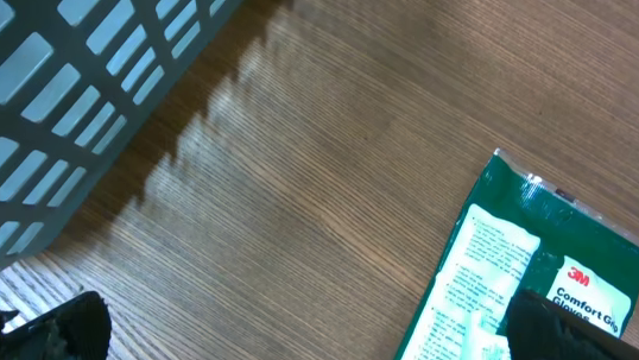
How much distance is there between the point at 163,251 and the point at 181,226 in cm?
2.0

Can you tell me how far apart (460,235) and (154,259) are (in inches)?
8.17

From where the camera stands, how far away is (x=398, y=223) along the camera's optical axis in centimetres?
27.5

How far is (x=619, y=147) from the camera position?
0.304 m

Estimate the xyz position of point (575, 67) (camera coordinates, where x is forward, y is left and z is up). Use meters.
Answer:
(0.316, -0.209, 0.092)

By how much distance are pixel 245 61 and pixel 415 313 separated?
8.61 inches

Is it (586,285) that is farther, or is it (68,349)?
(586,285)

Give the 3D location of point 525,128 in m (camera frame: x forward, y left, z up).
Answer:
(0.300, -0.160, 0.040)

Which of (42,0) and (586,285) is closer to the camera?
(42,0)

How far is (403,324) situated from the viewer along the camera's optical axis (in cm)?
26.1

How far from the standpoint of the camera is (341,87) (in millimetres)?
294

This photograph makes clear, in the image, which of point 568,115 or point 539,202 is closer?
point 539,202

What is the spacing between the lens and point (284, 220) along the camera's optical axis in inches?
10.58

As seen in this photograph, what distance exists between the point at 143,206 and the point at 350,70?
0.181 meters

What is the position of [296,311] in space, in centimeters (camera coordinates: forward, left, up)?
(25.7, 1.5, -8.8)

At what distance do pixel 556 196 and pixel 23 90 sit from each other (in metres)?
0.318

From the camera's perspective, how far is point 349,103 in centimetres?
29.1

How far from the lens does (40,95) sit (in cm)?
14.9

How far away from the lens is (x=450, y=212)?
280mm

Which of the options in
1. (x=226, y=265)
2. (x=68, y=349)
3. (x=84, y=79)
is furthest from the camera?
(x=226, y=265)

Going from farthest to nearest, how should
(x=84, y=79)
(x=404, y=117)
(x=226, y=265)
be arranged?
(x=404, y=117) > (x=226, y=265) > (x=84, y=79)

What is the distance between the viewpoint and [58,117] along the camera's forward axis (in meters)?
0.166

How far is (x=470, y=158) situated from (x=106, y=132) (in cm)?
24.6
